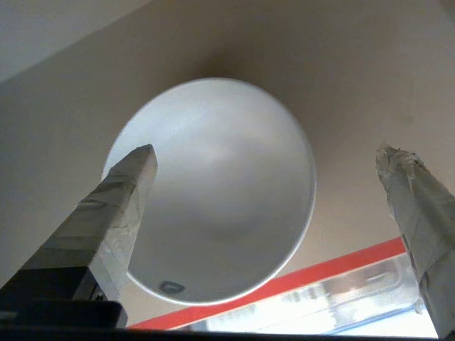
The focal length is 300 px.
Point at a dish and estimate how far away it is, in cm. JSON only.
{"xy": [219, 189], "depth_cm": 19.7}
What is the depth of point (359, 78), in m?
0.20
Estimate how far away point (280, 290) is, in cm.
18.8
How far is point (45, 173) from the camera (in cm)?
26.6
